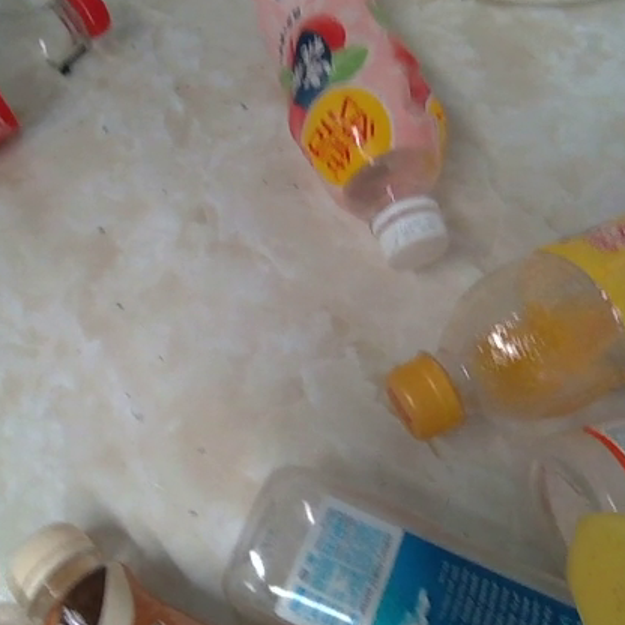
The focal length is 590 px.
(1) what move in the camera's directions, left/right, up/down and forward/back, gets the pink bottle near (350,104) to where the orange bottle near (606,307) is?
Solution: right: 3.4 inches, down: 3.5 inches, back: 1.8 inches
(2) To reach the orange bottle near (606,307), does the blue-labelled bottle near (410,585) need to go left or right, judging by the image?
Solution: right
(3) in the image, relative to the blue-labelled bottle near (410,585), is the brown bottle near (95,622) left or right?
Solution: left
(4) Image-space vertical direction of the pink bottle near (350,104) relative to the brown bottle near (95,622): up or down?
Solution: up
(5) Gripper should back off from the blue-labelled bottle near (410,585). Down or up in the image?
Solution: up
